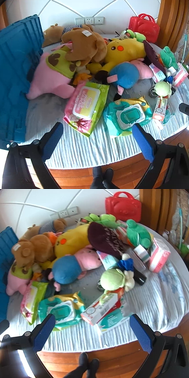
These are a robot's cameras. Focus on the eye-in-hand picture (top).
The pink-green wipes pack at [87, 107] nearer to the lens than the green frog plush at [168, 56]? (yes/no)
Yes.
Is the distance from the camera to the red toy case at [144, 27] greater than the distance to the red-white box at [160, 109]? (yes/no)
Yes.
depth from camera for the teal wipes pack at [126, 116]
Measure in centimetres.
Around 25.0 centimetres.
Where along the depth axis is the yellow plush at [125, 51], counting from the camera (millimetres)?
Around 311 millimetres.
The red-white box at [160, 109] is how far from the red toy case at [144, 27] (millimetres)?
Around 739 millimetres.
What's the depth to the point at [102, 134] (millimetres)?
Around 244 millimetres.
